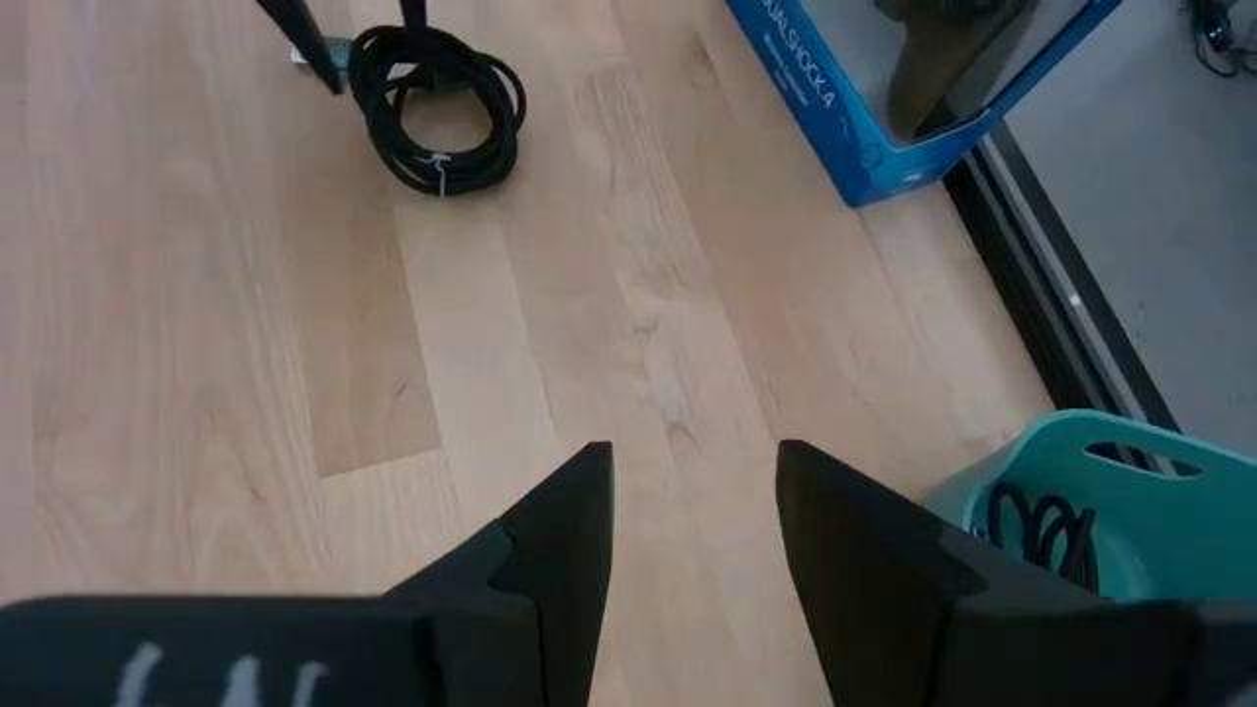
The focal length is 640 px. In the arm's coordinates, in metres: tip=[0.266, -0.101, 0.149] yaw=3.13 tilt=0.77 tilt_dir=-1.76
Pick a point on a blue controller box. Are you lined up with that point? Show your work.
Blue controller box: pixel (900, 71)
Going straight down, the gripper lands at: (586, 555)
Gap right in the image ≈ 0.131 m
Gap up in the image ≈ 0.211 m
Image right, in the arm's axes = (cos(yaw), sin(yaw)) = (cos(3.13), sin(3.13)) = (-1.000, 0.012)
Image up, in the arm's axes = (-sin(yaw), cos(yaw)) = (-0.012, -1.000)
Move = gap right × image right + gap up × image up = 0.131 × (-1.000, 0.012) + 0.211 × (-0.012, -1.000) = (-0.134, -0.209) m
Goal = tip + move = (0.266, -0.101) + (-0.134, -0.209) = (0.132, -0.310) m
Distance to move = √((-0.134)² + (-0.209)²) = 0.248 m
Lined up (within 0.02 m)? 0.248 ≥ 0.02, so no
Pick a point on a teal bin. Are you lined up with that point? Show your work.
Teal bin: pixel (1175, 519)
Going straight down, the gripper lands at: (586, 555)
Gap right in the image ≈ 0.247 m
Gap up in the image ≈ 0.016 m
Image right, in the arm's axes = (cos(yaw), sin(yaw)) = (cos(3.13), sin(3.13)) = (-1.000, 0.012)
Image up, in the arm's axes = (-sin(yaw), cos(yaw)) = (-0.012, -1.000)
Move = gap right × image right + gap up × image up = 0.247 × (-1.000, 0.012) + 0.016 × (-0.012, -1.000) = (-0.247, -0.013) m
Goal = tip + move = (0.266, -0.101) + (-0.247, -0.013) = (0.019, -0.114) m
Distance to move = √((-0.247)² + (-0.013)²) = 0.247 m
Lined up (within 0.02 m)? 0.247 ≥ 0.02, so no
